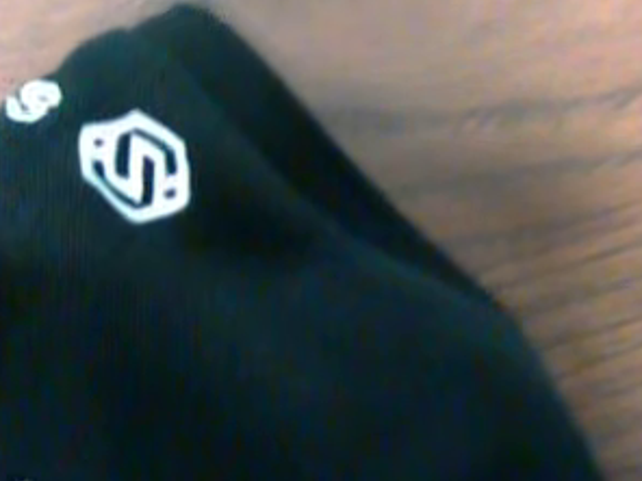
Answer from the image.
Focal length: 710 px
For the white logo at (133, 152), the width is 1.9 centimetres.
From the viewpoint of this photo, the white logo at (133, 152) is 12.9 centimetres away.
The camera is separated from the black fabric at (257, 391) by 12.1 centimetres.
